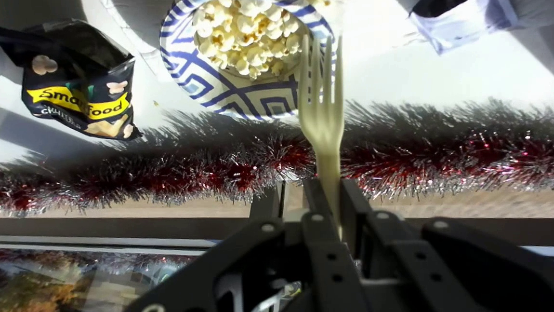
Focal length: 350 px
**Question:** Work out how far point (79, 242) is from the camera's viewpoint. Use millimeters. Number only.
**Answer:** 812

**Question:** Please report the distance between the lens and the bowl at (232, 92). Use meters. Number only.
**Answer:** 0.356

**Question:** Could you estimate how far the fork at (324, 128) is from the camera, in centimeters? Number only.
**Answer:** 17.0

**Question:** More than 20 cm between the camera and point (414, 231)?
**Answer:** no

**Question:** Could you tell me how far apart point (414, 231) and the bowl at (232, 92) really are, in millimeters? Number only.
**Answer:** 267

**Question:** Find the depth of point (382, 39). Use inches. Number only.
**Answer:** 12.4

